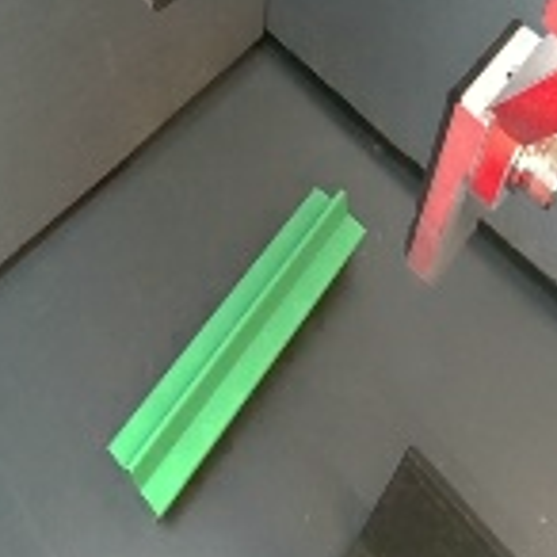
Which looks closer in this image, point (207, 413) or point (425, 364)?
point (207, 413)

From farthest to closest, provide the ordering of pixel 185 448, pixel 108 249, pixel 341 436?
pixel 108 249 > pixel 341 436 > pixel 185 448

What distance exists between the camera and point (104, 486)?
0.282m

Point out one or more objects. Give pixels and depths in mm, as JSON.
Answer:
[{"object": "peg", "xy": [238, 356], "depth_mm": 285}]

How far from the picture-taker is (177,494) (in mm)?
264

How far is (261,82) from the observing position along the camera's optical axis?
0.392m

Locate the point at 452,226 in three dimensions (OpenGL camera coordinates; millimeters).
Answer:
(36, 8, -126)

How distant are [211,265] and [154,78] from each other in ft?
0.320

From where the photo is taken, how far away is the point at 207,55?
376 millimetres

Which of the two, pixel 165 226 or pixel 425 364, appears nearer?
pixel 425 364

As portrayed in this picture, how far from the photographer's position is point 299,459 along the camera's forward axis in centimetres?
29.2

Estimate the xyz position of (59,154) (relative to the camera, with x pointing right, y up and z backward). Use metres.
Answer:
(-0.124, 0.053, -0.330)

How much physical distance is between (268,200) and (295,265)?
0.062m

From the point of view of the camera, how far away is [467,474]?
292 mm

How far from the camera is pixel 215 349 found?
0.946 feet

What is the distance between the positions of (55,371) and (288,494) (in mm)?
126

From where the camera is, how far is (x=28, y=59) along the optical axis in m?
0.315

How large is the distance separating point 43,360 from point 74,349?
0.016 metres
